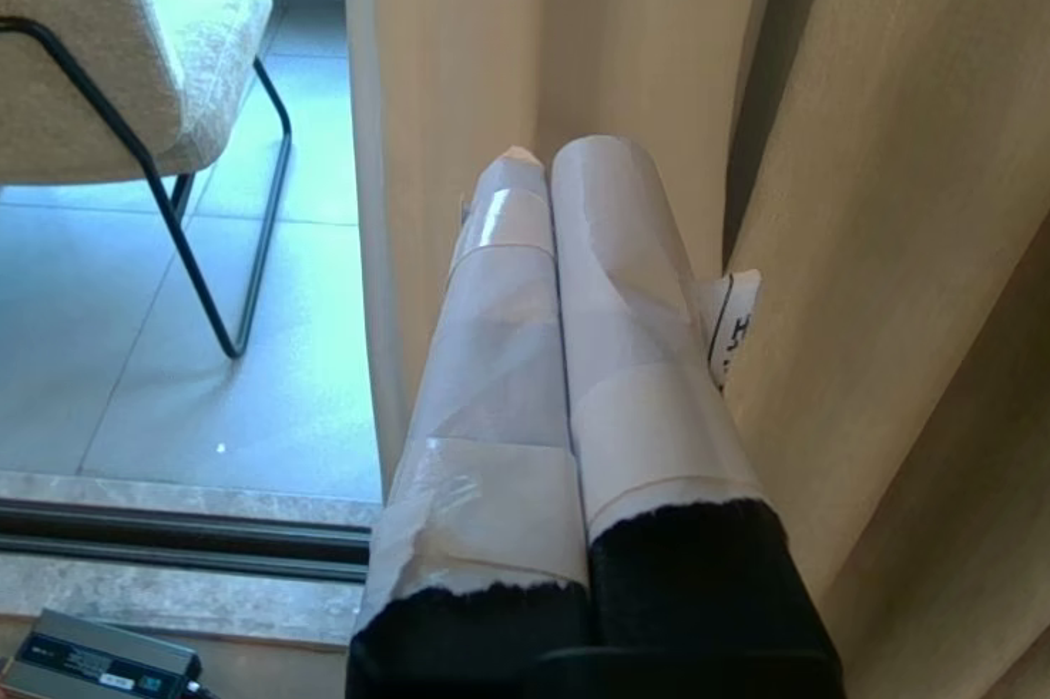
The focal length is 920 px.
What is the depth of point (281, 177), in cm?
189.1
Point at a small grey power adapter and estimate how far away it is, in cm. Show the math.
Pixel: (100, 666)
Opposite edges: (18, 649), (188, 692)
Apparent span = √((188 − 18)² + (692 − 649)²) = 175 px
Physical span ≈ 22.7 cm
Depth = focal length × physical span / apparent span = 920 × 22.7 / 175 = 119.3 cm
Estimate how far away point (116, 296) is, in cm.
168.1
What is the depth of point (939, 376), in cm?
48.1
